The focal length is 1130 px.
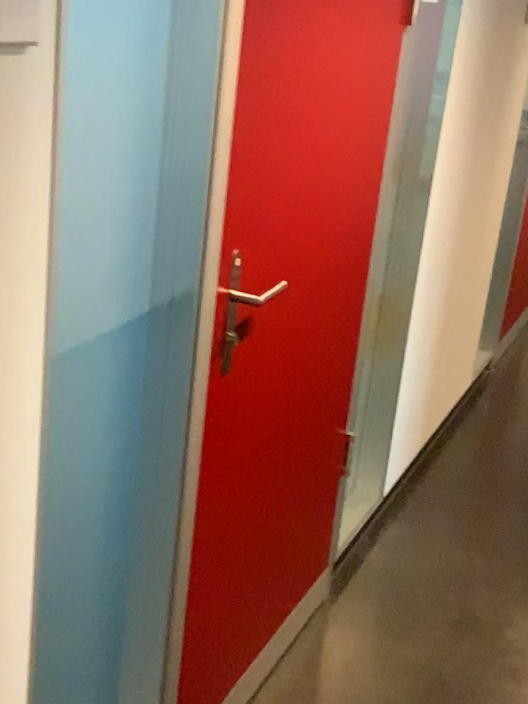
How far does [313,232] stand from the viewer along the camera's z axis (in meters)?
2.34

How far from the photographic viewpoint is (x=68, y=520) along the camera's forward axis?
1838mm

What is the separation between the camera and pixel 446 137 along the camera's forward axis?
331cm

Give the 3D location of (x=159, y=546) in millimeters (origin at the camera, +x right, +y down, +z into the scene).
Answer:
(-184, 342, 1977)

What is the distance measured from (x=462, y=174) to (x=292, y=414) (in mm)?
1416

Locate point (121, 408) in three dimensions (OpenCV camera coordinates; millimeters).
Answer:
(-233, 92, 1845)

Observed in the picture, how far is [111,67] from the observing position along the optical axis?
1.60 meters

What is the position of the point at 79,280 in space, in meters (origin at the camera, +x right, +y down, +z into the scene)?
(-0.27, -0.11, 1.66)

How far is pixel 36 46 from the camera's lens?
1.22 m

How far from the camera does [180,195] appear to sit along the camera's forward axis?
5.97 feet

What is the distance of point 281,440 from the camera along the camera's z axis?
8.14 ft

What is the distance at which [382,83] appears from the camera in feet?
8.04

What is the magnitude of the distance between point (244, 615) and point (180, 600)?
0.45 metres

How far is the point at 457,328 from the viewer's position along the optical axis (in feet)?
13.7
